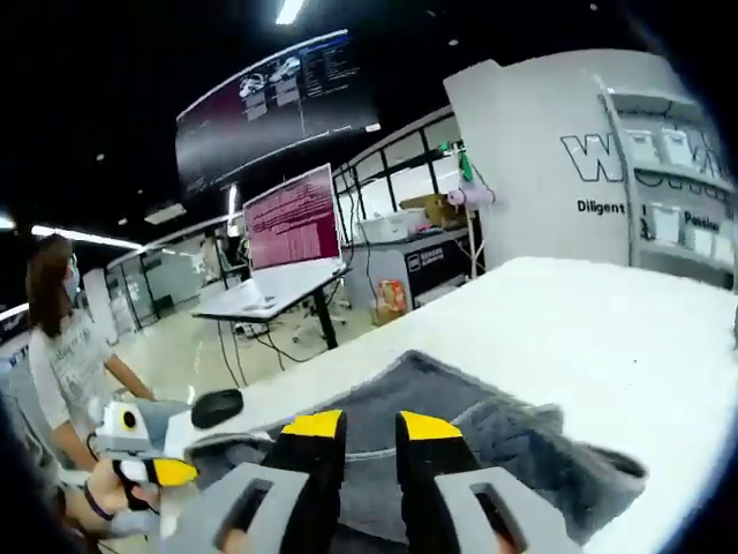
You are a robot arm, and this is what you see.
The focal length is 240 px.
From the lens, the pink-lit monitor seen at column 291, row 219 is about 57 cm away.
In camera coordinates, the point at column 354, row 89 has a depth of 39 cm.
In this image, the depth of the point at column 240, row 337 is roughly 256 cm.
Measured from the camera, the point at column 522, row 239 is 208 cm away.
From the lens, the point at column 471, row 362 is about 33 cm away.
The point at column 548, row 402 is at a depth of 21 cm.
In camera coordinates, the point at column 429, row 176 has a depth of 332 cm.
